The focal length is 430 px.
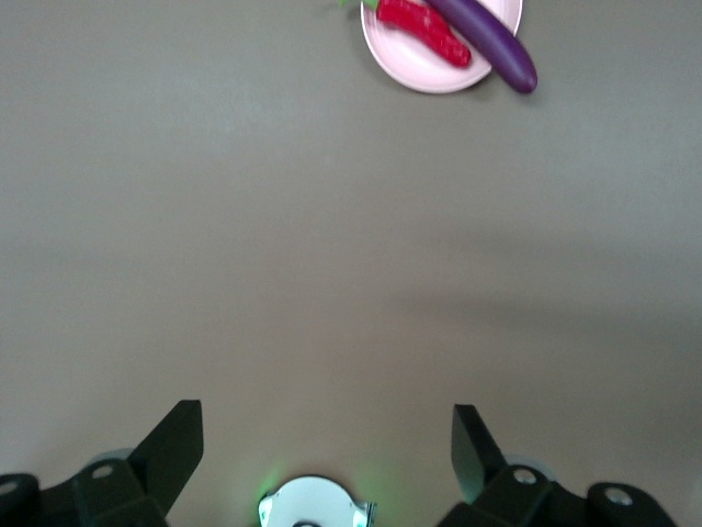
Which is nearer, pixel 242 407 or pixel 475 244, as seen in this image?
pixel 475 244

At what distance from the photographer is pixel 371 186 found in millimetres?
603

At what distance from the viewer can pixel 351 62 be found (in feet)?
1.860

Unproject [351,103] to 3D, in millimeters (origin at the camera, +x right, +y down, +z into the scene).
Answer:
(-4, -224, 579)

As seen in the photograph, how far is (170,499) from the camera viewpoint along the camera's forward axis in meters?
0.125

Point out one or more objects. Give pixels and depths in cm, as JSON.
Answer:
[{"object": "purple eggplant", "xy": [495, 43], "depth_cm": 49.7}, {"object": "red chili pepper", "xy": [427, 26], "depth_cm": 51.9}, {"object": "pink plate", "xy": [400, 49], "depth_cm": 55.3}]

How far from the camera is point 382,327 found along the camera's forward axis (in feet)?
2.145

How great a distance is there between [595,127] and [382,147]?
11.35 inches

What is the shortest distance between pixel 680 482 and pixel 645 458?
0.074 m

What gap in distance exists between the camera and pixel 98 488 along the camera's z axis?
0.323 feet

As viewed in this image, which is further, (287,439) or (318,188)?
(287,439)

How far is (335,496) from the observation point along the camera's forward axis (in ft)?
2.373

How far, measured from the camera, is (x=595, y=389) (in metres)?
0.662

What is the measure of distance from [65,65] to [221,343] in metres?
0.451

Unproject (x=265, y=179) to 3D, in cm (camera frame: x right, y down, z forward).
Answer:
(-12.7, -12.7, 60.8)

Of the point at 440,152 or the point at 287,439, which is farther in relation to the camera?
the point at 287,439

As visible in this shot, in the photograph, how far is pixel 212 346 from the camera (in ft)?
2.219

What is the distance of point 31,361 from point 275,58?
0.627 meters
